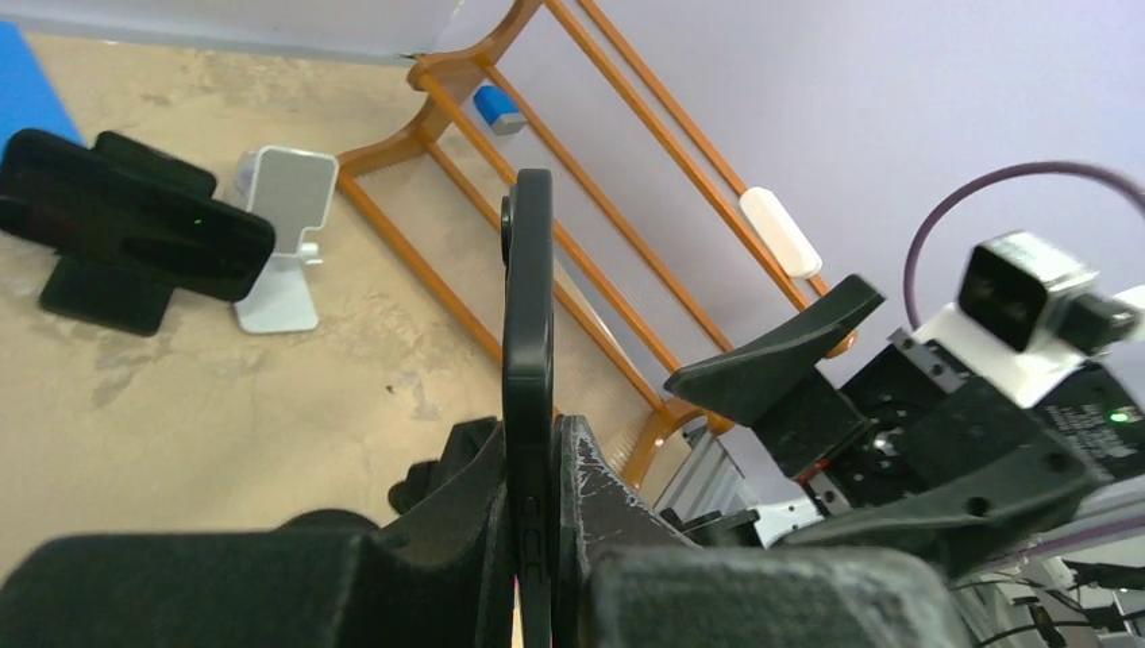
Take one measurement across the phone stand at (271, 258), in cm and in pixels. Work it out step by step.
True span: about 15.5 cm
Edge pixels: (262, 333), (285, 148)
Apparent span = sqrt((285 - 262)^2 + (333 - 148)^2) = 186 px
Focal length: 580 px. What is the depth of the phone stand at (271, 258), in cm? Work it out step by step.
Depth = focal length * true span / apparent span = 580 * 15.5 / 186 = 48.3 cm
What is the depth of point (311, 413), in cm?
48.6
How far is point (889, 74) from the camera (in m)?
0.646
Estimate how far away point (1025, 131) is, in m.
0.605
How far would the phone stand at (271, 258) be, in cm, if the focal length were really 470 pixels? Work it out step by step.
Depth = focal length * true span / apparent span = 470 * 15.5 / 186 = 39.2 cm
